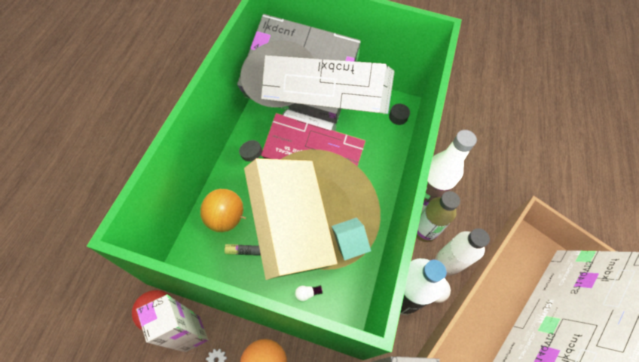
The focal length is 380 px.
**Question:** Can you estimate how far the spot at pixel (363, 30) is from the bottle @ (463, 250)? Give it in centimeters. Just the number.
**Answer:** 48.0

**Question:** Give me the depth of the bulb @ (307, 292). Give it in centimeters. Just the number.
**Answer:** 66.6

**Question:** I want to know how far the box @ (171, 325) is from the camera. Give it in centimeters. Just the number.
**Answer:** 48.0

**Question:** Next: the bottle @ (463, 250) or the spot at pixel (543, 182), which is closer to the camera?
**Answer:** bottle @ (463, 250)

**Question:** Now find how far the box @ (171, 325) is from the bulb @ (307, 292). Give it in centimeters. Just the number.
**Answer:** 24.8

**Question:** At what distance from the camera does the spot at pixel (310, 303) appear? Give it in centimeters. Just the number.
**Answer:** 68.1

